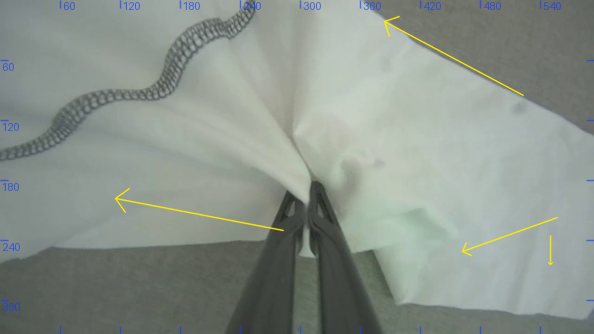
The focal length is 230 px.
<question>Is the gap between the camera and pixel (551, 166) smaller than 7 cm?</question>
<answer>No</answer>
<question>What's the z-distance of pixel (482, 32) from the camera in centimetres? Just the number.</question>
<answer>12.4</answer>
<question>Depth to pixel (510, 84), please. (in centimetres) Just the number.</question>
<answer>12.7</answer>
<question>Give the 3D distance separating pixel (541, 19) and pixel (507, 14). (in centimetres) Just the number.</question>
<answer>3.2</answer>
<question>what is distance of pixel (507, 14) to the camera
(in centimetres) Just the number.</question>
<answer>13.0</answer>
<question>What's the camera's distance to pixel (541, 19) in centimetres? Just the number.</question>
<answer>13.6</answer>
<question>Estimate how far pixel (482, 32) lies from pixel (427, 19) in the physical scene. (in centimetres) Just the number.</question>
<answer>3.6</answer>
